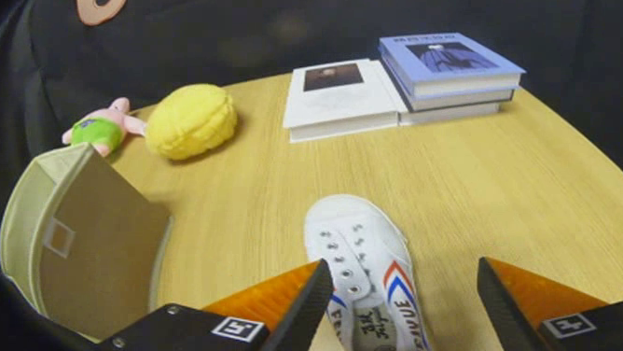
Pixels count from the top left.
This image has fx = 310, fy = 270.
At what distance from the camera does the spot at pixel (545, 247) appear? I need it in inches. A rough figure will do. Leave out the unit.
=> 9
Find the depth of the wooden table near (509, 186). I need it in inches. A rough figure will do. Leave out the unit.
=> 12
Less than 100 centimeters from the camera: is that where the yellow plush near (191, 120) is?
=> Yes.
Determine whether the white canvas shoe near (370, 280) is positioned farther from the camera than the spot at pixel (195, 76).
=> No.
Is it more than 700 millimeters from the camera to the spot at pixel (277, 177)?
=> No.
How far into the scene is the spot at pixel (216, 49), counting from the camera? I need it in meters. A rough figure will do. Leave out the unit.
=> 0.75
